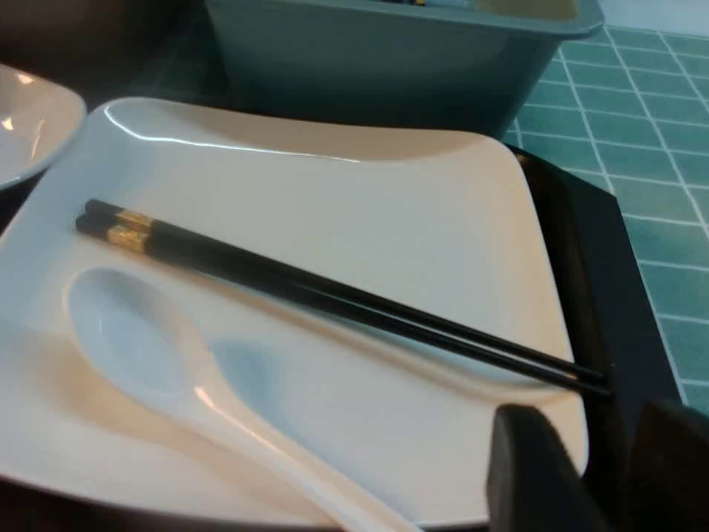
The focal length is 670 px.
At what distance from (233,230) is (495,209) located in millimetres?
132

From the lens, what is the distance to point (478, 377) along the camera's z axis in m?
0.270

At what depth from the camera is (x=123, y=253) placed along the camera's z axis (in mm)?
309

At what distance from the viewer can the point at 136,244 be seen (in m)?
0.306

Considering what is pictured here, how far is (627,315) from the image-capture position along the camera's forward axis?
276mm

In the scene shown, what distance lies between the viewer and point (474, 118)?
0.400 meters

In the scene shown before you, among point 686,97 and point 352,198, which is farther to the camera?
point 686,97

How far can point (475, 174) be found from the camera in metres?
0.360

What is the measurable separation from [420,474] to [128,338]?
12.3 cm

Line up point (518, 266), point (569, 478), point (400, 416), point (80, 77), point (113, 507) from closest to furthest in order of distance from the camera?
point (569, 478) → point (113, 507) → point (400, 416) → point (518, 266) → point (80, 77)

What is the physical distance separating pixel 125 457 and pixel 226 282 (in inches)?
3.70

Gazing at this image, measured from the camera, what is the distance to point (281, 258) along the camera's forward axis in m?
0.315

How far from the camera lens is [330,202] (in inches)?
13.79

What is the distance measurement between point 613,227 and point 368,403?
5.92 inches

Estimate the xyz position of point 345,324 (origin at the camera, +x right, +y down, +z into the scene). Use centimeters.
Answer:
(-0.4, 2.5, 28.9)

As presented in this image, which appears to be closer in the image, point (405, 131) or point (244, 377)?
point (244, 377)

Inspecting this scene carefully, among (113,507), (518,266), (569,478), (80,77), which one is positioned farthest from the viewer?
(80,77)

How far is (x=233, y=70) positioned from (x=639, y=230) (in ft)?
0.802

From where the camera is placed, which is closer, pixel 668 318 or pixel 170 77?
pixel 668 318

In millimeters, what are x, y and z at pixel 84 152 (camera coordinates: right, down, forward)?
(-135, -57, 335)

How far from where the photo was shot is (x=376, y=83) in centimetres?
38.2

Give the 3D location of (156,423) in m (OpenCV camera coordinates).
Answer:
(-0.072, 0.058, 0.244)
